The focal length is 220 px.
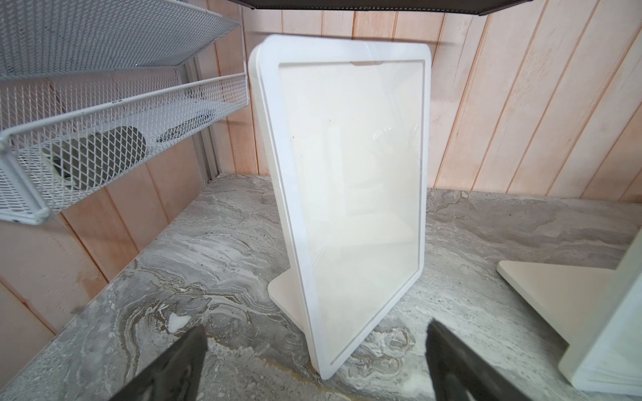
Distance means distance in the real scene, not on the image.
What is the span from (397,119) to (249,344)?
0.721 ft

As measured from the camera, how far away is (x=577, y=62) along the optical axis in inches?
14.24

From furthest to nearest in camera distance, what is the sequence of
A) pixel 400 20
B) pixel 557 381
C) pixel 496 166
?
pixel 496 166 > pixel 400 20 > pixel 557 381

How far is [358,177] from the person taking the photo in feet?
0.527

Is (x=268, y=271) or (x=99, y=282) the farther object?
(x=99, y=282)

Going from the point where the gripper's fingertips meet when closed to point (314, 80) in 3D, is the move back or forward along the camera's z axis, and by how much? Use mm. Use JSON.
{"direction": "forward", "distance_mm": 22}

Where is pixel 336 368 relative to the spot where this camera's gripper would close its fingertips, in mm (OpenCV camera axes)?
(17, 72, 85)

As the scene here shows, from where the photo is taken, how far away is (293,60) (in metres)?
0.106

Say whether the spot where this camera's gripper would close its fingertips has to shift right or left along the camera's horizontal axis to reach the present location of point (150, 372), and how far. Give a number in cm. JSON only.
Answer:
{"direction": "left", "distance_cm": 5.0}

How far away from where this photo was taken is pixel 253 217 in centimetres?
35.5

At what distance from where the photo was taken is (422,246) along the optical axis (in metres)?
0.254

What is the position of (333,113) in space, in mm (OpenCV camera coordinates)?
(10, -50, 132)

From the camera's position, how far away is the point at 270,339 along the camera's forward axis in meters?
0.204

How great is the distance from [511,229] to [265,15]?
19.76 inches

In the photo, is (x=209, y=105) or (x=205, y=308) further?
(x=209, y=105)

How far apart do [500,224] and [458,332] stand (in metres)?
0.227

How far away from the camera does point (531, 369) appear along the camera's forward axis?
0.190 metres

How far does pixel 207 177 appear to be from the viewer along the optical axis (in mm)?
462

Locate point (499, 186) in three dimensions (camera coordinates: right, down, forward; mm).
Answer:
(386, -36, 471)

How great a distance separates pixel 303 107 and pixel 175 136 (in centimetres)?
18.7

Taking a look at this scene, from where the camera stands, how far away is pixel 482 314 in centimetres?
23.0

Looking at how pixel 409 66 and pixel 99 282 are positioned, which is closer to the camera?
pixel 409 66

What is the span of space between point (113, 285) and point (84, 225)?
0.090 m

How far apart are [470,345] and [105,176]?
329 millimetres

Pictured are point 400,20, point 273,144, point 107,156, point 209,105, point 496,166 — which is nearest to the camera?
point 273,144

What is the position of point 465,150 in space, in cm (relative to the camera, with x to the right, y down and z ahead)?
(29.8, -10.1, 44.3)

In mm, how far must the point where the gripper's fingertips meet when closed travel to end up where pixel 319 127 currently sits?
97
